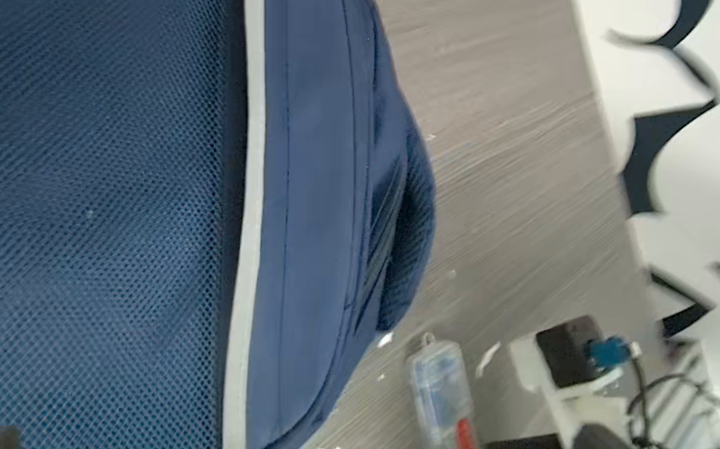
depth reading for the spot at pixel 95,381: 7.1 in
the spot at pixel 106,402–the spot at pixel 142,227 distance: 2.1 in
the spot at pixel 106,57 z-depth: 7.2 in
